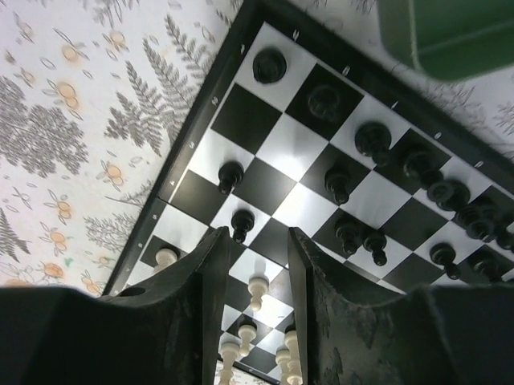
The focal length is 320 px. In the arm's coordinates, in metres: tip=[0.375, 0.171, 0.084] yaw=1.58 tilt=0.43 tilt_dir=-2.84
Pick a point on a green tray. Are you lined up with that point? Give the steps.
Green tray: at (452, 40)
Where the gripper would land: (269, 185)
Error right in the picture ≈ 0.095 m
Error up in the picture ≈ 0.083 m
Picture right, in the arm's axes = (cos(yaw), sin(yaw)) = (cos(1.58), sin(1.58)) = (-0.009, 1.000)
Picture up, in the arm's axes = (-sin(yaw), cos(yaw)) = (-1.000, -0.009)
Move = error right * picture right + error up * picture up = 0.095 * (-0.009, 1.000) + 0.083 * (-1.000, -0.009) = (-0.084, 0.094) m
Target = tip + move = (0.375, 0.171) + (-0.084, 0.094) = (0.291, 0.265) m
Length of the move = sqrt((-0.084)^2 + 0.094^2) = 0.126 m
Lined up (within 0.02 m)? 0.126 >= 0.02, so no
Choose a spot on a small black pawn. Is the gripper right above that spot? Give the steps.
Small black pawn: at (230, 174)
Where the gripper would land: (269, 185)
Error right in the picture ≈ -0.022 m
Error up in the picture ≈ 0.010 m
Picture right, in the arm's axes = (cos(yaw), sin(yaw)) = (cos(1.58), sin(1.58)) = (-0.009, 1.000)
Picture up, in the arm's axes = (-sin(yaw), cos(yaw)) = (-1.000, -0.009)
Move = error right * picture right + error up * picture up = -0.022 * (-0.009, 1.000) + 0.010 * (-1.000, -0.009) = (-0.010, -0.022) m
Target = tip + move = (0.375, 0.171) + (-0.010, -0.022) = (0.365, 0.149) m
Length of the move = sqrt((-0.010)^2 + (-0.022)^2) = 0.024 m
Lined up (within 0.02 m)? 0.024 >= 0.02, so no
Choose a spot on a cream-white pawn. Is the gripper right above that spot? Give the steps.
Cream-white pawn: at (258, 285)
Where the gripper would land: (269, 185)
Error right in the picture ≈ -0.008 m
Error up in the picture ≈ -0.082 m
Picture right, in the arm's axes = (cos(yaw), sin(yaw)) = (cos(1.58), sin(1.58)) = (-0.009, 1.000)
Picture up, in the arm's axes = (-sin(yaw), cos(yaw)) = (-1.000, -0.009)
Move = error right * picture right + error up * picture up = -0.008 * (-0.009, 1.000) + (-0.082) * (-1.000, -0.009) = (0.082, -0.007) m
Target = tip + move = (0.375, 0.171) + (0.082, -0.007) = (0.457, 0.164) m
Length of the move = sqrt(0.082^2 + (-0.007)^2) = 0.082 m
Lined up (within 0.02 m)? 0.082 >= 0.02, so no
